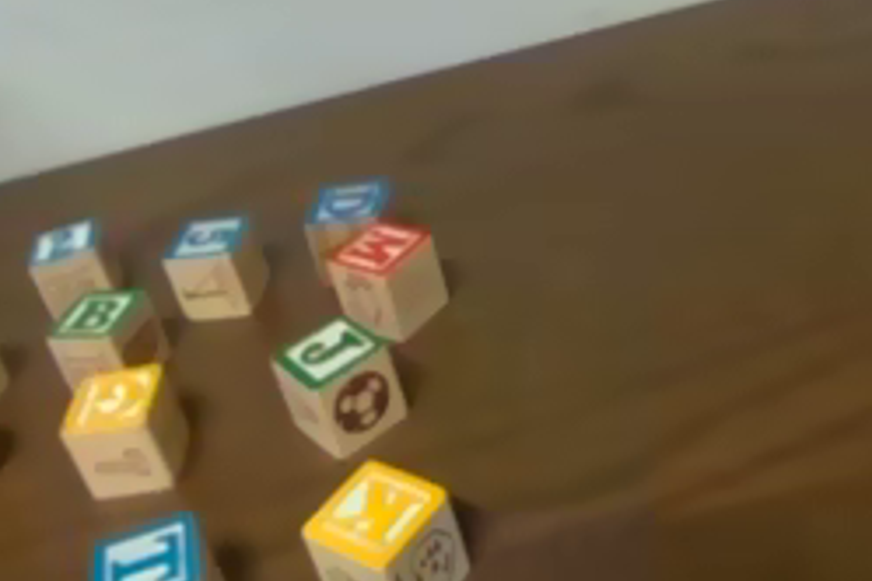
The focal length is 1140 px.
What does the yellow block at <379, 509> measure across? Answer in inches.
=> 1.1 in.
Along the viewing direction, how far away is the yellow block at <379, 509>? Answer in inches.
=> 11.9 in.
